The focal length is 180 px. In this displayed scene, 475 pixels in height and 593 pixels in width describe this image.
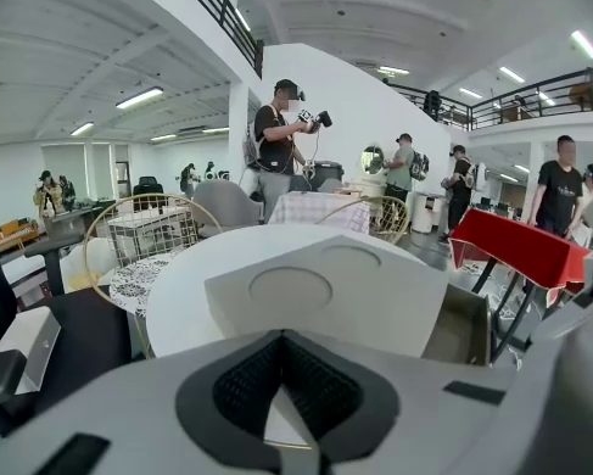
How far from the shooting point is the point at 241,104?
99.98 inches

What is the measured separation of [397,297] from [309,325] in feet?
0.312

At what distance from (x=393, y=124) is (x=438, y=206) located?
180.4 centimetres

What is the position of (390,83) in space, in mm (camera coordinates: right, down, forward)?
(2763, -4418, 4140)

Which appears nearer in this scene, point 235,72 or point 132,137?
point 235,72

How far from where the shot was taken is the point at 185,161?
491.0cm

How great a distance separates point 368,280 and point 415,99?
22.416ft

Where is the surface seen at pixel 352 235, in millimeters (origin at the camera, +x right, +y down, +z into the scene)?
(152, -5, 490)

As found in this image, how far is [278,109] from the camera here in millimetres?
1374

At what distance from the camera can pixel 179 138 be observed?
184.85 inches

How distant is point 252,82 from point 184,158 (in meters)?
3.497

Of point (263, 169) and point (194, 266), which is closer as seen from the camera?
point (194, 266)

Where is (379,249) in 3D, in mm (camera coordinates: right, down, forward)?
(127, 17, 272)

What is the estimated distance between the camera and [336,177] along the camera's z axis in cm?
290.6

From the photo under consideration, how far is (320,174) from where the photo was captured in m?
2.844

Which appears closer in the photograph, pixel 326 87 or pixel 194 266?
pixel 194 266

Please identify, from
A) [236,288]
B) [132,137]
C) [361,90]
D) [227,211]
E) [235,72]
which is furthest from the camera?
[132,137]

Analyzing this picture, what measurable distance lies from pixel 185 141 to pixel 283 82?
505.1 cm

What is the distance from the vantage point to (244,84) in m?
2.430

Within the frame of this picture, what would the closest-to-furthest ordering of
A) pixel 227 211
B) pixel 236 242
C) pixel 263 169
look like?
pixel 236 242, pixel 227 211, pixel 263 169

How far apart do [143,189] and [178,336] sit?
352.7 centimetres

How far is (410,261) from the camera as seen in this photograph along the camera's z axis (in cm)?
23.8

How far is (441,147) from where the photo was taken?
10.429 feet
